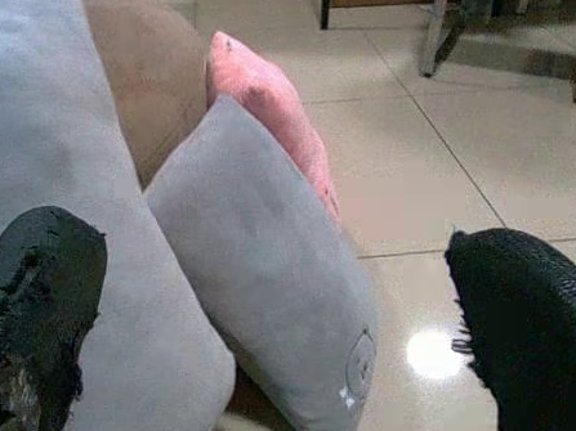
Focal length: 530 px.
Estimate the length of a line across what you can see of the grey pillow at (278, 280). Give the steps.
True span ≈ 36.2 cm
Opposite edges: (188, 139), (361, 409)
Span in the image = √((361 − 188)² + (409 − 139)²) = 321 px
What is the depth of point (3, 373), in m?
0.06
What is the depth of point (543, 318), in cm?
7.4
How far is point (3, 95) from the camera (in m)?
0.27
